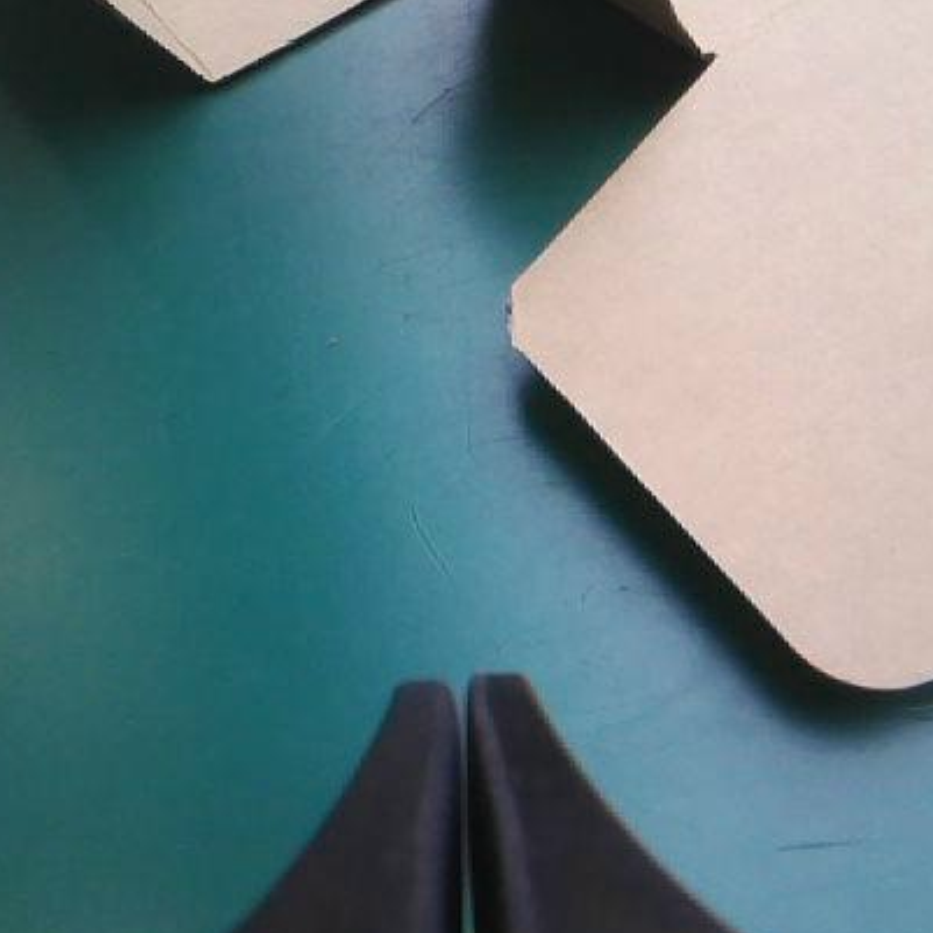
fingertip-to-box @ (922, 354) distance - 186mm
